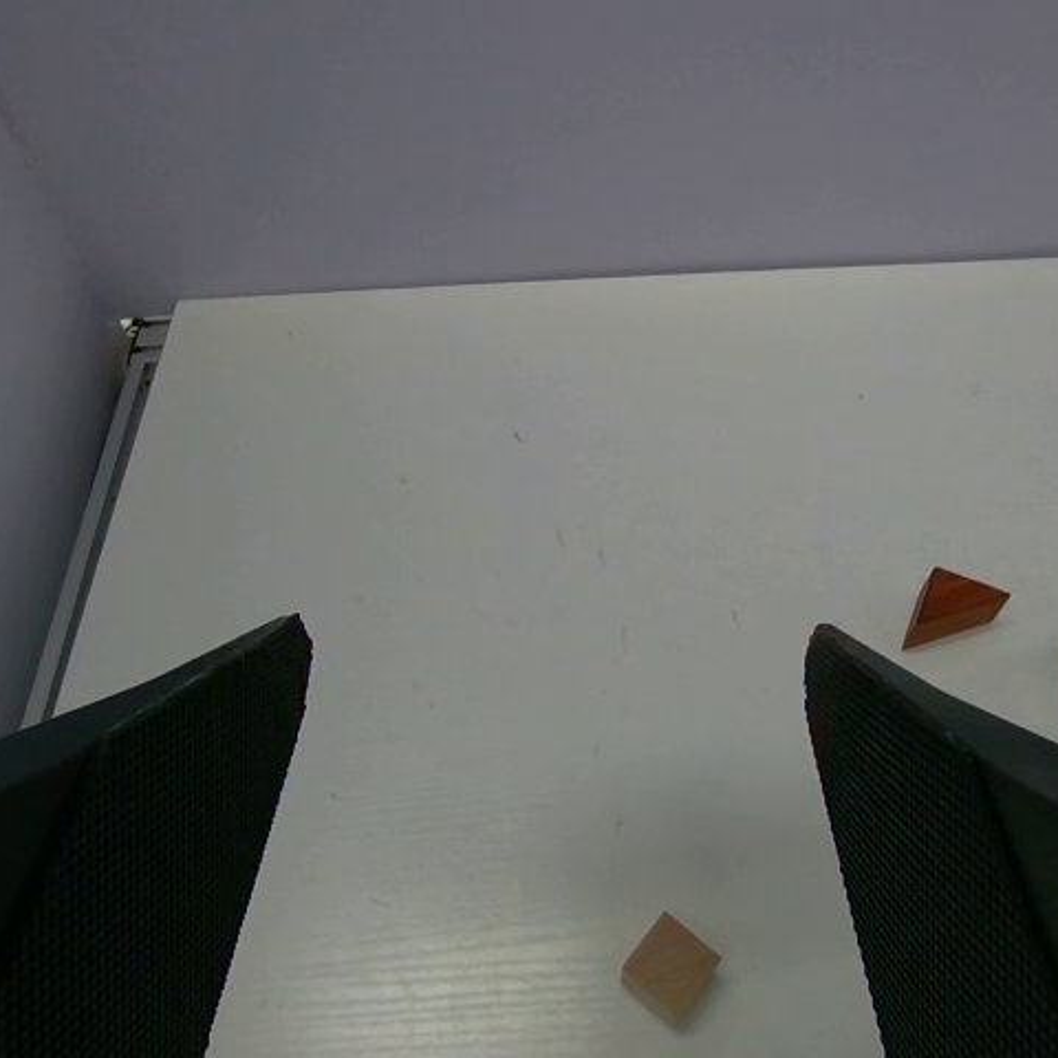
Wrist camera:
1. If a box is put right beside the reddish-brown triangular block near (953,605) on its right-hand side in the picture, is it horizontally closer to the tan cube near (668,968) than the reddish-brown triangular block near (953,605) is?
no
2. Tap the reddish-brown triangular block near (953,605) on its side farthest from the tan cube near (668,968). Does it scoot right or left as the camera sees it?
left
